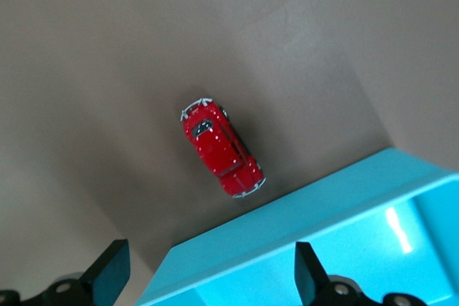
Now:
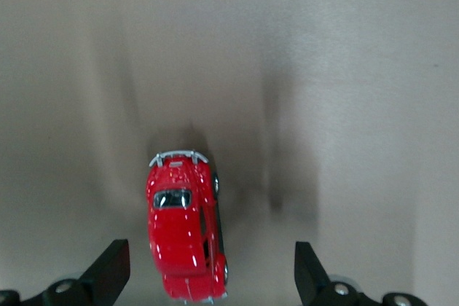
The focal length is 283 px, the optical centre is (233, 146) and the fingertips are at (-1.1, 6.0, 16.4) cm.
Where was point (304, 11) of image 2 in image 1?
out of view
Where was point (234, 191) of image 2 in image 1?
[238, 112]
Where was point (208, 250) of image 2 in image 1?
[237, 148]
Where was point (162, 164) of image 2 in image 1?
[187, 115]
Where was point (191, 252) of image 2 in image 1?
[228, 155]
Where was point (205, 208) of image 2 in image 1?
[223, 126]
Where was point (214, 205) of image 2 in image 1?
[229, 124]
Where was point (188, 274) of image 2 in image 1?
[233, 169]
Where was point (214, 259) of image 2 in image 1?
[245, 156]
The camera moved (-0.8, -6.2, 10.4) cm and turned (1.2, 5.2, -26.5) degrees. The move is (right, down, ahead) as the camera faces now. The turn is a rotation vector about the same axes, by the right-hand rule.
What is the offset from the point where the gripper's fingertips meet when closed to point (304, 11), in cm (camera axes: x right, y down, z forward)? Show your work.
Match in image 1: out of view, so can't triangulate
Depth by eye ≈ 16.8 cm
Right of the camera = (x − centre x) × depth ÷ focal length = (304 − 233) × 16.8 ÷ 283 = 4.2 cm
Down from the camera = (y − centre y) × depth ÷ focal length = (11 − 146) × 16.8 ÷ 283 = -8.0 cm
From the fingertips = (right, down, depth) − fingertips = (4.2, -8.0, 16.8) − (-1.1, 6.0, 16.4) = (5.3, -14.0, 0.4) cm
Between the fingers? no
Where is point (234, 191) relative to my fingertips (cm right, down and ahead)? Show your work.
Match in image 1: (238, 112)
Lens distortion: small
With the camera's turn undone = (238, 112) rotated by (-1.2, -5.2, 26.5) degrees = (226, 118)
Shift in y = 118 − 191 = -73 px
Pixels from centre = 118 − 146 = -28 px
Depth = (focal length × move down − pixels from centre × move ahead) ÷ shift = (283 × (-6.2) − (-28) × 10.4) ÷ (-73) = (-1754.6 − (-291.2)) ÷ (-73) = -1463.4 ÷ (-73) = 20.0 cm
Right of the camera = (x − centre x) × depth ÷ focal length = (234 − 233) × 20.0 ÷ 283 = 0.1 cm
Down from the camera = (y − centre y) × depth ÷ focal length = (191 − 146) × 20.0 ÷ 283 = 3.2 cm
From the fingertips = (right, down, depth) − fingertips = (0.1, 3.2, 20.0) − (-1.1, 6.0, 16.4) = (1.2, -2.8, 3.6) cm
Between the fingers? no
